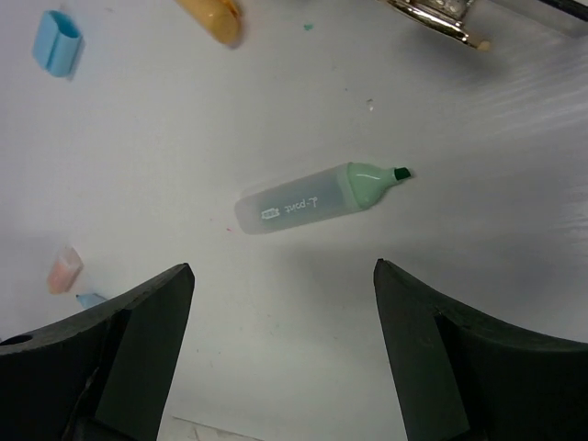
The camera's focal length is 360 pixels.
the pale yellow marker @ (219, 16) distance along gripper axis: 0.094m
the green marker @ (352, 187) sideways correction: Right: 0.033m
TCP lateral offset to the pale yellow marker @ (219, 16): Left: 0.029m
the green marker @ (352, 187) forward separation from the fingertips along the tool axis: 0.045m
